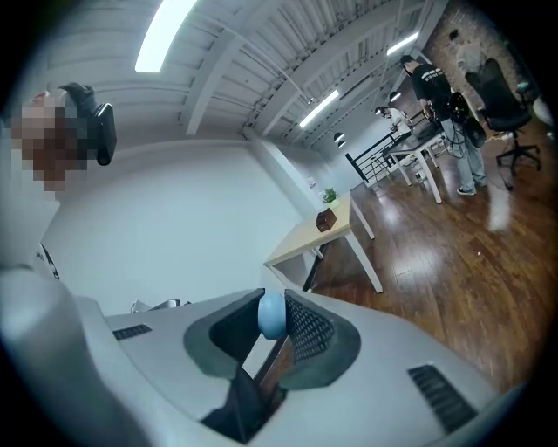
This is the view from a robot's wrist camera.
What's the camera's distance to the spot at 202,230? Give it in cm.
That's 117.1 centimeters.
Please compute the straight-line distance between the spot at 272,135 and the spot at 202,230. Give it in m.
Best guess: 3.092 meters.
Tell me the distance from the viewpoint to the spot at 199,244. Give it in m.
The camera is 1.102 meters from the spot at 199,244.
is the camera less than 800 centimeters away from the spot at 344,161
Yep
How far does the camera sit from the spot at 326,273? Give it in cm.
Depth: 171.6 centimeters.
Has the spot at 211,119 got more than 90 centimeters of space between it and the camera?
Yep
